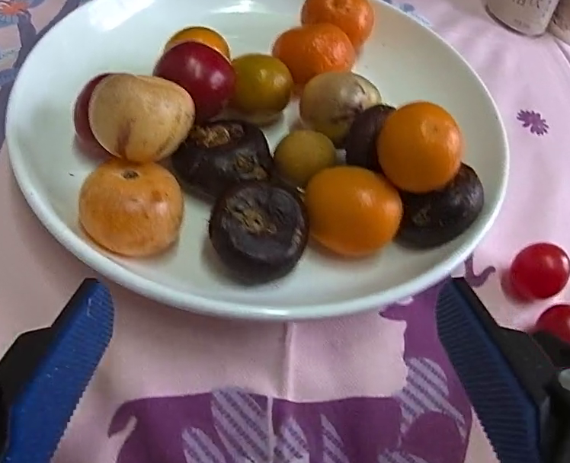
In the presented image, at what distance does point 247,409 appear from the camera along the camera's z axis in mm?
169

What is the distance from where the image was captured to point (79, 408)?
15.6 cm

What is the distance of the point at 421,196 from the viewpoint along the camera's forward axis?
0.622 feet

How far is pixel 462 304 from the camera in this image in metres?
0.104

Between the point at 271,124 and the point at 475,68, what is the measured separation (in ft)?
0.606

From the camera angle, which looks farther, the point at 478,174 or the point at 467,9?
the point at 467,9

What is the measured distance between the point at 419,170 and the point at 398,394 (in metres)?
0.090

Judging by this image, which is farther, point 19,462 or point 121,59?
point 121,59

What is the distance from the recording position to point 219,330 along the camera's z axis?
0.604 feet

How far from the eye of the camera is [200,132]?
203 mm

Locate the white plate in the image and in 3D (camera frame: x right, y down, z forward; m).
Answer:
(403, 87), at (0.075, -0.088, 0.276)

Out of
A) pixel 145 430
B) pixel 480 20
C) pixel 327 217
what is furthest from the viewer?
pixel 480 20

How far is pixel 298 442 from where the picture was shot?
163 mm

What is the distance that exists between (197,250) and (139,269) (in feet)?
0.098

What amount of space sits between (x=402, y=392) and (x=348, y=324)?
37 mm

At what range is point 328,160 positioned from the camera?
20.3 centimetres

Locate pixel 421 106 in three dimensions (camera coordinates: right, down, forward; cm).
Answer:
(5.4, -4.8, 17.4)

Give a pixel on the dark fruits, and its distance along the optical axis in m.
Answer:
(258, 228), 0.174 m

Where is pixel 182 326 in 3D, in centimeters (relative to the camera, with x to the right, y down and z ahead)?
(-4.1, 3.9, 18.3)
